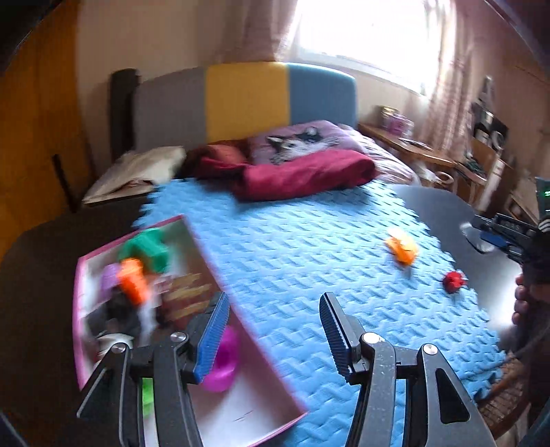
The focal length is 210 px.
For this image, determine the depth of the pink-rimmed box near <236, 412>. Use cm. approximately 13.6 cm
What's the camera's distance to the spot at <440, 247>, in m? approximately 0.318 m
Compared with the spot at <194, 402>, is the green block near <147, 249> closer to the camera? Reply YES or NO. NO
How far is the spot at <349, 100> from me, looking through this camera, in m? approximately 0.856 m
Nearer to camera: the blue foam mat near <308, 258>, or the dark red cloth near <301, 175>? the blue foam mat
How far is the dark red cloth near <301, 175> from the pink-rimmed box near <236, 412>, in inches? approximately 15.6 in
